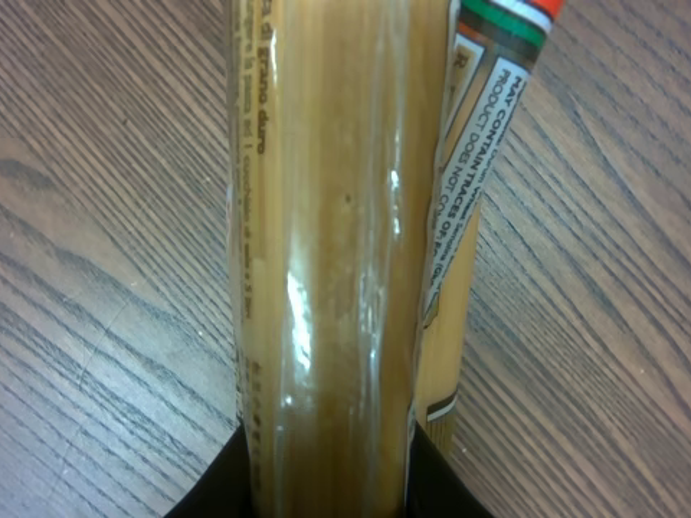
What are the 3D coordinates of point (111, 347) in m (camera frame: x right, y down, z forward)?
(-0.094, 0.035, 0.185)

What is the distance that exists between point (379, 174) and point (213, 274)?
0.413ft

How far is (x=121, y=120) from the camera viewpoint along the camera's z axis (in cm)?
17.7

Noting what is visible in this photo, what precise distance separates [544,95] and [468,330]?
90 millimetres

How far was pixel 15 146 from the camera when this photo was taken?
0.18m

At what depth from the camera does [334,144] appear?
6.7cm

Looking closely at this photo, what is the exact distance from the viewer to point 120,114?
0.581 ft

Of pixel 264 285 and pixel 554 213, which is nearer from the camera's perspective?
pixel 264 285

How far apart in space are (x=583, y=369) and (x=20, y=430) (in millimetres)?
226

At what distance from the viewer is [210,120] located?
0.17 m

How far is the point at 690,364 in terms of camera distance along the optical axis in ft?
0.57

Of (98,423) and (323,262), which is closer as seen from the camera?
(323,262)

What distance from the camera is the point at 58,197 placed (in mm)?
181

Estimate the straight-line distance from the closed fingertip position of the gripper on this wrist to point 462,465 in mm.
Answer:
108

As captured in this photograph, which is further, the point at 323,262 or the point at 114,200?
the point at 114,200

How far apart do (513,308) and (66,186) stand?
0.18m

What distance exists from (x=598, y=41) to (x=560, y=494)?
169 millimetres

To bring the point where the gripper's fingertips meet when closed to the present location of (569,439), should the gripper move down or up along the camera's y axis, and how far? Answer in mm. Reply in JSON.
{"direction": "down", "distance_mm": 34}

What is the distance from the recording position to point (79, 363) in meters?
0.19

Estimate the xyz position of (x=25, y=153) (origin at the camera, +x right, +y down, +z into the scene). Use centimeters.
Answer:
(-12.7, -4.2, 18.0)

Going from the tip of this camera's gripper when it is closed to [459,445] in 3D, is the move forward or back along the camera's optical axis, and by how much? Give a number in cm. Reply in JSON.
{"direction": "forward", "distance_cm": 8.5}

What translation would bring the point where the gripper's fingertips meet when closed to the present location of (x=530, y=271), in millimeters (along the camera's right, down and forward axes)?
(70, -30, 79)

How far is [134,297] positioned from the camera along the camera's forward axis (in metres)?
0.18

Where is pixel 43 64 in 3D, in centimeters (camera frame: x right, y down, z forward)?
(-11.7, -7.6, 17.7)

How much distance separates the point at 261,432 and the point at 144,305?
0.417 ft
